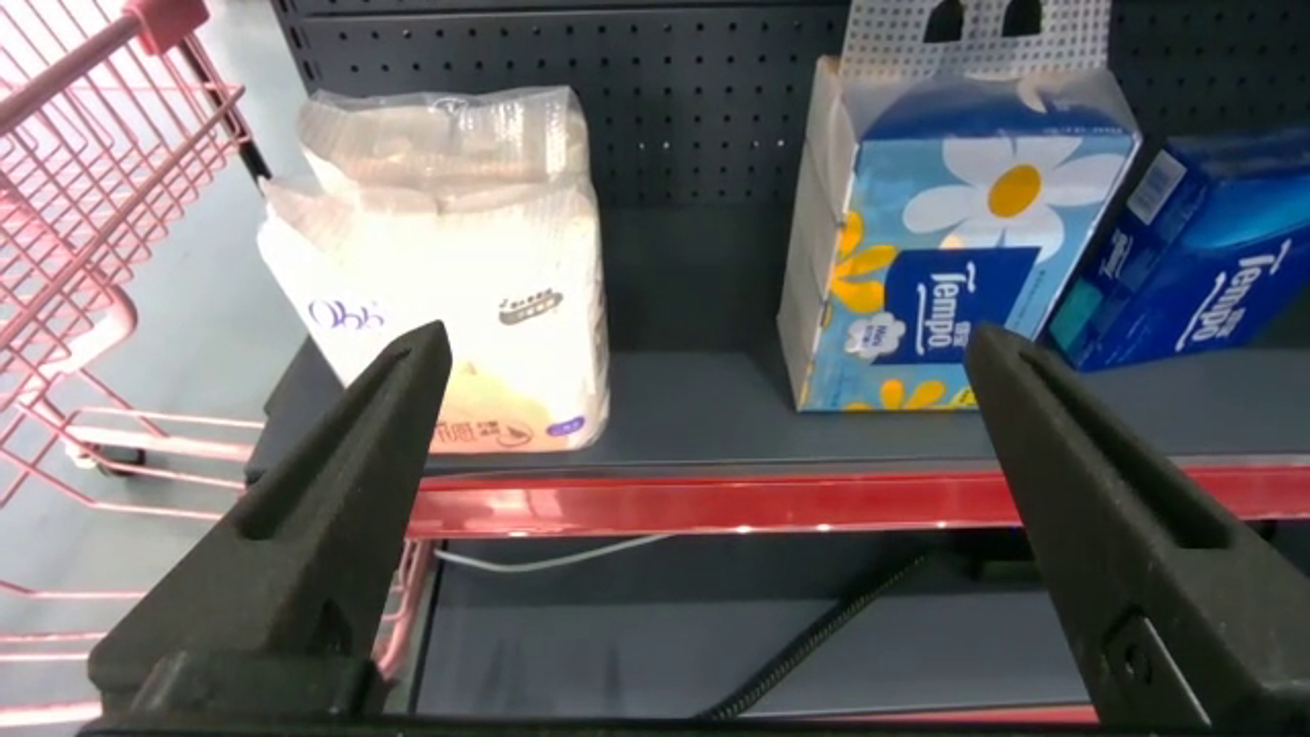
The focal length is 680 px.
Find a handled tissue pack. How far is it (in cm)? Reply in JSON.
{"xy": [439, 228], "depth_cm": 33.5}
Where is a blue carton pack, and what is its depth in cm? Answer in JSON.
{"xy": [1198, 269], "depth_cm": 40.9}
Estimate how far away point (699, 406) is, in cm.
45.2
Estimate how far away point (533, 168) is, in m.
0.37
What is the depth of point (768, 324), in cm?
50.4
